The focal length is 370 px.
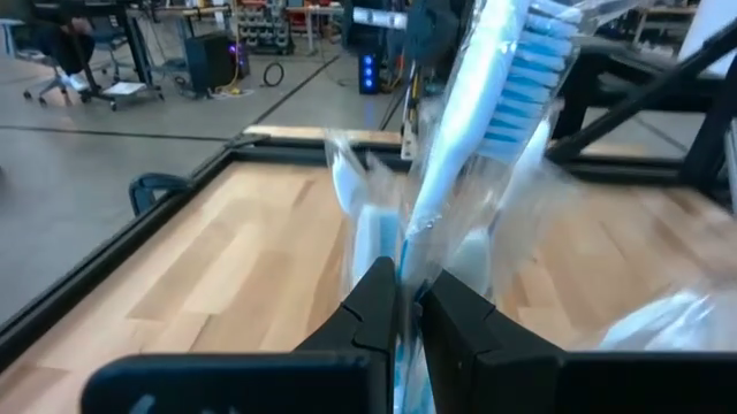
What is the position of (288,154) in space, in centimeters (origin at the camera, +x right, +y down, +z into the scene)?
(-13.6, -9.1, 60.7)

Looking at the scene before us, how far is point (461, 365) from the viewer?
6.5 centimetres

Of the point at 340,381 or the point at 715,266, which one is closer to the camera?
the point at 340,381

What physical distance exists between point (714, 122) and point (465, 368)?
0.652 metres

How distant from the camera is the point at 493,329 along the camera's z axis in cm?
6.5

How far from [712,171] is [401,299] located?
65.7cm

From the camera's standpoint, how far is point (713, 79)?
1.652 ft

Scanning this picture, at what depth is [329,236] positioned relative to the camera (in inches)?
18.04

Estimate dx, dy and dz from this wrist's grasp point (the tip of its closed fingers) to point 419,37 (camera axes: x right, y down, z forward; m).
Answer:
(0.032, -0.172, 0.218)

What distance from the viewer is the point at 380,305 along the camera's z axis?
75mm

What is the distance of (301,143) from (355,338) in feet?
1.990

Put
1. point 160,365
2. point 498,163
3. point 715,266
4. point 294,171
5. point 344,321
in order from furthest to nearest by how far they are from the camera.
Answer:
point 294,171 > point 715,266 > point 498,163 > point 344,321 > point 160,365

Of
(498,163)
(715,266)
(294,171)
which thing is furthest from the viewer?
(294,171)

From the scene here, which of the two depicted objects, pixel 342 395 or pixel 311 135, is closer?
pixel 342 395

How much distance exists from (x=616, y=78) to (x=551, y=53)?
0.985 m

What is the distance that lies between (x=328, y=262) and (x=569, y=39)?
360 millimetres

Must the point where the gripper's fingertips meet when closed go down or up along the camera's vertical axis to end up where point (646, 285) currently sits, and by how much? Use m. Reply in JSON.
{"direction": "down", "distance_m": 0.061}

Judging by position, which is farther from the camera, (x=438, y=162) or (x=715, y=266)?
(x=715, y=266)

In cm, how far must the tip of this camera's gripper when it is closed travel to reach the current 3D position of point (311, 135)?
60.8

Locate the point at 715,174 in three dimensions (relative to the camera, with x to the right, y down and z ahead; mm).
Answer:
(496, -53, 532)

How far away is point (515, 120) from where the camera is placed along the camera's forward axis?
91 mm

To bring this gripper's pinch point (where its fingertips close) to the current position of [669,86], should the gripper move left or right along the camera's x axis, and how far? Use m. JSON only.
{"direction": "right", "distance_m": 0.406}

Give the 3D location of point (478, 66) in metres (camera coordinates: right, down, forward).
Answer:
(0.025, -0.033, 0.086)

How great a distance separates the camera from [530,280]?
40.1 cm

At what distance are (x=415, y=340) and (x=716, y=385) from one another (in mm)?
67

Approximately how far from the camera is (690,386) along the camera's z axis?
0.036 m

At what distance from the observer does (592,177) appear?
22.73 inches
